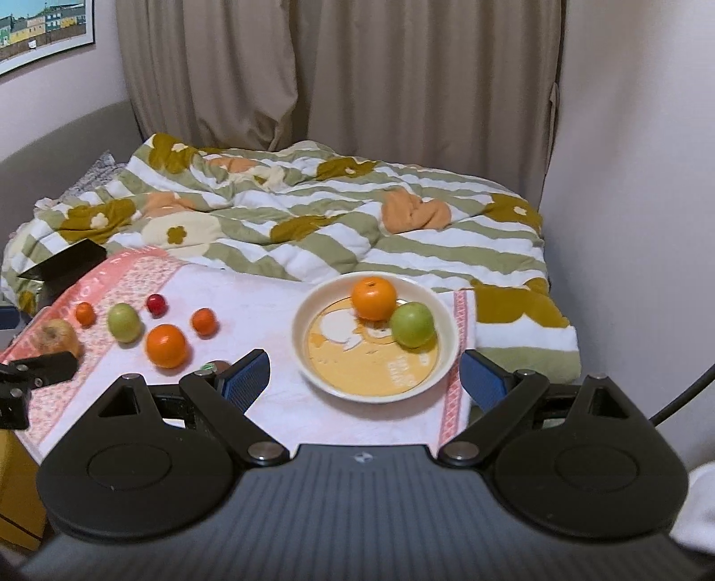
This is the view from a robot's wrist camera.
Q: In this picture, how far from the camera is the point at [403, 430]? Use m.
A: 0.316 m.
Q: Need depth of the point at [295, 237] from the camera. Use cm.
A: 89.1 cm.
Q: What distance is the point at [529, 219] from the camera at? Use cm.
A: 102.3 cm.
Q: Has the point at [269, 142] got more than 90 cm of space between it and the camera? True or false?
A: True.
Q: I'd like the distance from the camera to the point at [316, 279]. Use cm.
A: 77.0 cm.
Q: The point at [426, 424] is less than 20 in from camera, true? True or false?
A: True.
